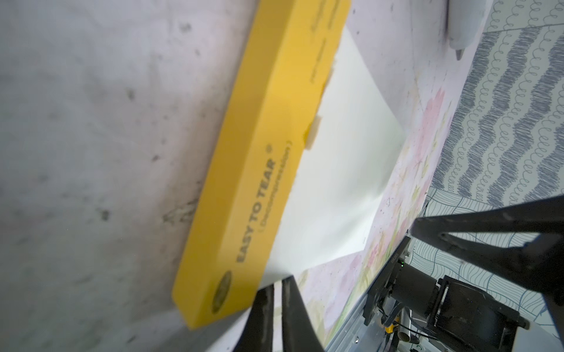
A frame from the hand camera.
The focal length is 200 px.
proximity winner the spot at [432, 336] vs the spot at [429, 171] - The spot at [432, 336]
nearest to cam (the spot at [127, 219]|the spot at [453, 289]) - The spot at [127, 219]
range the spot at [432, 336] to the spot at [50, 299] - 0.409 meters
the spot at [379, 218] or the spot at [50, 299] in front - The spot at [50, 299]
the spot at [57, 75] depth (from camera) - 0.033 meters
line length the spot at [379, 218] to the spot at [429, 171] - 0.285 meters
